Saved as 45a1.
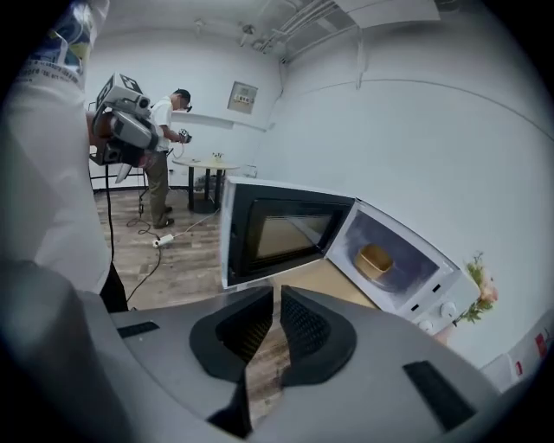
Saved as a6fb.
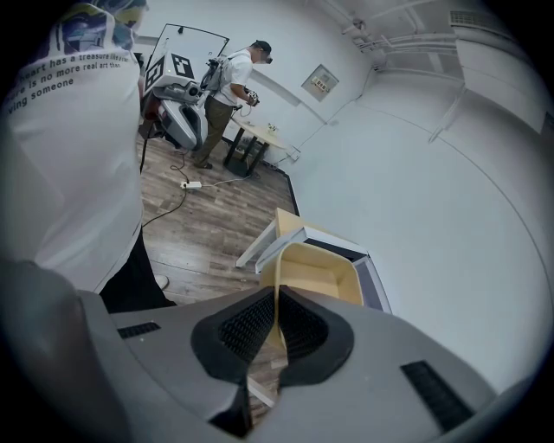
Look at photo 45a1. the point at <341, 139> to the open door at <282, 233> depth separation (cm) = 86
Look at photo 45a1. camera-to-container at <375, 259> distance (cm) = 44
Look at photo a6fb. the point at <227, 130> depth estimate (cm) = 218
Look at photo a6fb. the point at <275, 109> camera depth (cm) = 190
